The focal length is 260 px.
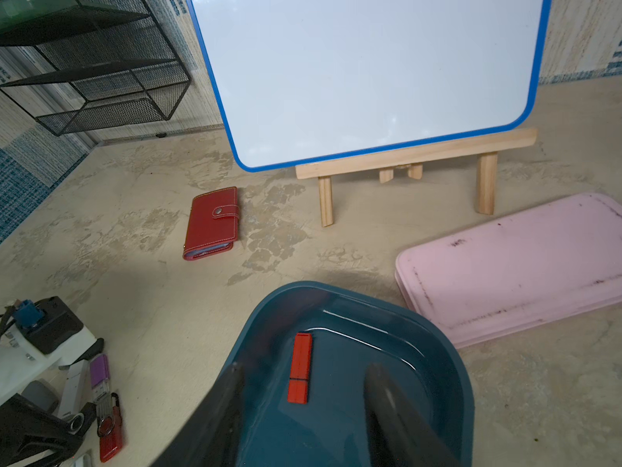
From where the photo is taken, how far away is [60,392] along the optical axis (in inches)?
11.73

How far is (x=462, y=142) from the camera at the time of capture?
254mm

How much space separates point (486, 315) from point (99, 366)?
1.330ft

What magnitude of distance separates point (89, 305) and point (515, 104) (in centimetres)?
55.8

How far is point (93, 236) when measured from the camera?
464 mm

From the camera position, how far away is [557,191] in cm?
29.9

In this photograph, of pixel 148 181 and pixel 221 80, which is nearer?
pixel 221 80

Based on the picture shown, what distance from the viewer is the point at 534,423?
0.645ft

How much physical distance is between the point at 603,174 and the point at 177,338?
51.1 cm

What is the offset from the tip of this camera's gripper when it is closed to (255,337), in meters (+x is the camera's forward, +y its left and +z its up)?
(0.132, 0.046, -0.035)

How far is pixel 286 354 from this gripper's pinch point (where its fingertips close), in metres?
0.178

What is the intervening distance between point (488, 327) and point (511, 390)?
47 mm

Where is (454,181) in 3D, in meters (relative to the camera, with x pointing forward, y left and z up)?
(0.341, -0.183, 0.062)

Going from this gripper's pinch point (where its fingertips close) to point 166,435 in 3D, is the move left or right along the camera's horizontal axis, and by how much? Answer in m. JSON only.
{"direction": "left", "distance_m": 0.136}

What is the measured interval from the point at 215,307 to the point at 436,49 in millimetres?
335

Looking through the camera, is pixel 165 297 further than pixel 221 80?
Yes

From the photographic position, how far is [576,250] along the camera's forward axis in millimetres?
228

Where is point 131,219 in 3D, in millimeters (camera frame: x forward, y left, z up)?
(467, 327, 25)

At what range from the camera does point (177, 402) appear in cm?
26.2

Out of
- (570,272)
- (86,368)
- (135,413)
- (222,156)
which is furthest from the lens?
(222,156)

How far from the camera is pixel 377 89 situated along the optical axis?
0.252 metres

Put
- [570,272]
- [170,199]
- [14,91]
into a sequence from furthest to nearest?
[14,91]
[170,199]
[570,272]

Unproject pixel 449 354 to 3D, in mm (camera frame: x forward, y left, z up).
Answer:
(174, -91, -73)

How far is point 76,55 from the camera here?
54.2cm

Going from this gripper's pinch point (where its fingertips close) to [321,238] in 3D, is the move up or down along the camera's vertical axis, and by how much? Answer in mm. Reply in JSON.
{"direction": "up", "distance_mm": 44}

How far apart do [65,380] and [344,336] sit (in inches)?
13.23
